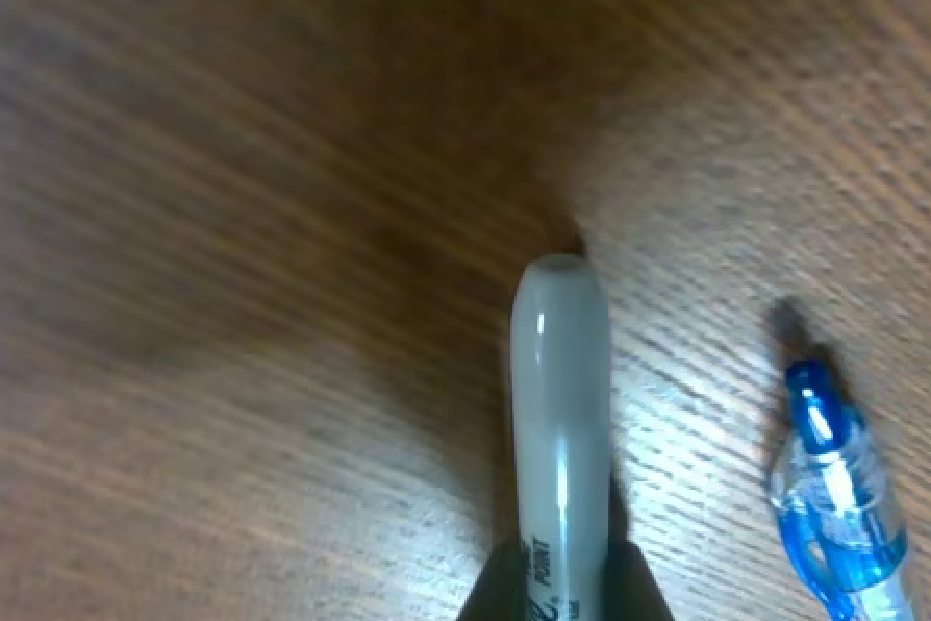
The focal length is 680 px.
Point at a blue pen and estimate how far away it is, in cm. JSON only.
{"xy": [836, 507], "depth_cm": 8.6}
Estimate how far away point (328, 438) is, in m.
0.083
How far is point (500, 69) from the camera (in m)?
0.065
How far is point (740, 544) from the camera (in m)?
0.101
